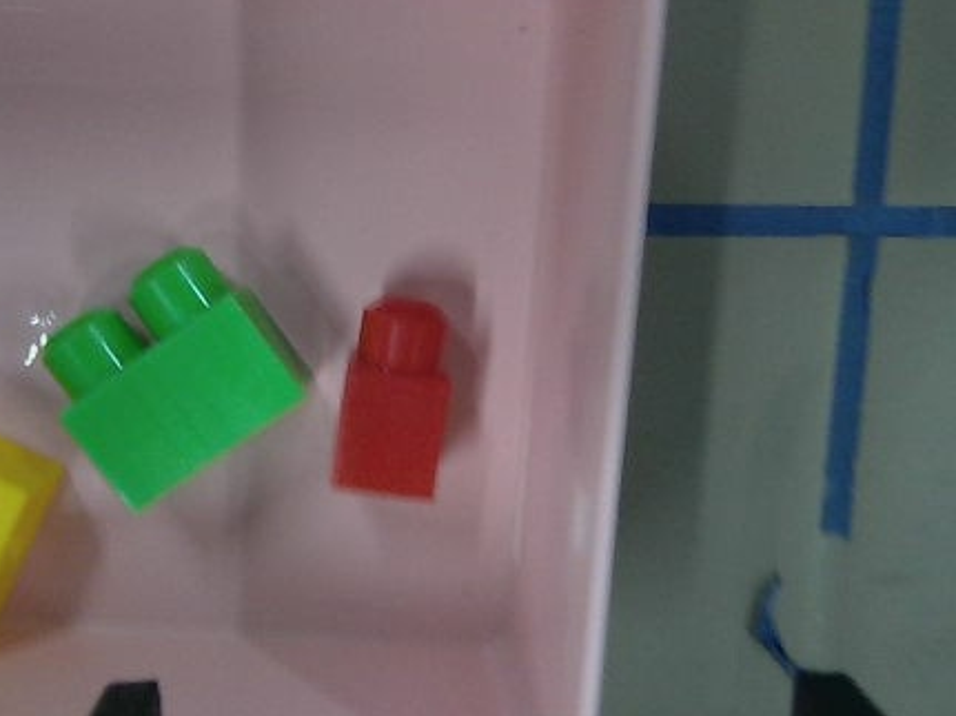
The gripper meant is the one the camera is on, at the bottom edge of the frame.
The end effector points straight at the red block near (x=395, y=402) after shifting 0.01 meters to the left and 0.02 meters up.
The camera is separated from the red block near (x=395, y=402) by 0.31 meters.
